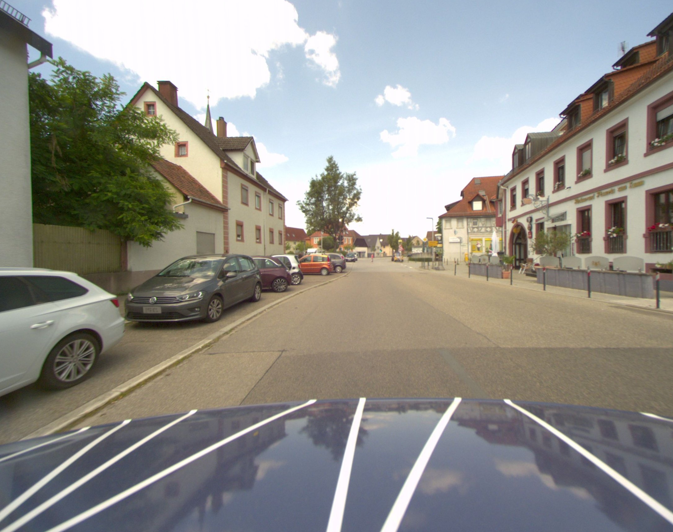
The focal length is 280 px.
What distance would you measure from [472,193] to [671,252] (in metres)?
39.9

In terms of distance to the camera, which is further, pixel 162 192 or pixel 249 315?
pixel 162 192

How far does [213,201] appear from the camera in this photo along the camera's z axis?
56.6 ft

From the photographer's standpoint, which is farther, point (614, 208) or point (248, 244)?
point (248, 244)

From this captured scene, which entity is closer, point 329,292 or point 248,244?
point 329,292

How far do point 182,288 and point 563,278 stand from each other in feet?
46.4

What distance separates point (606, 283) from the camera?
31.2 feet

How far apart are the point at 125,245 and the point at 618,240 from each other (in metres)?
20.7

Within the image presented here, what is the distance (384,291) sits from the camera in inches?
450

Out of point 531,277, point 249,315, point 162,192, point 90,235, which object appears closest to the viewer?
point 249,315

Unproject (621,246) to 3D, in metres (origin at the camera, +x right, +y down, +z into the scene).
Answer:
(12.75, -0.86, 11.36)

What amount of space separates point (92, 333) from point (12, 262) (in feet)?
20.7

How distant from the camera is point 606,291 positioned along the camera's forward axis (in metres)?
9.50

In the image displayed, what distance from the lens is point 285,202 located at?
30281 mm

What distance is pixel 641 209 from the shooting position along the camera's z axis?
10055 mm

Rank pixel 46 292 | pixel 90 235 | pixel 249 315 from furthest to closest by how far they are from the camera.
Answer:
1. pixel 90 235
2. pixel 249 315
3. pixel 46 292

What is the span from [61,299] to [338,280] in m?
14.3

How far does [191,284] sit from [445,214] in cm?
4355

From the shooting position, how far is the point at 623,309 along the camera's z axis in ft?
23.8

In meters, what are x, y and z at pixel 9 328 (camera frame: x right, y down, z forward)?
(-3.23, 0.61, 3.17)

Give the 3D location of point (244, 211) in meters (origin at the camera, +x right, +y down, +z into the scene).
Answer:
(-6.44, -3.91, 20.74)

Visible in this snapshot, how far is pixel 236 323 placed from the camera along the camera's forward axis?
7.25 m

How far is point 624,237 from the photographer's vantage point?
1107cm
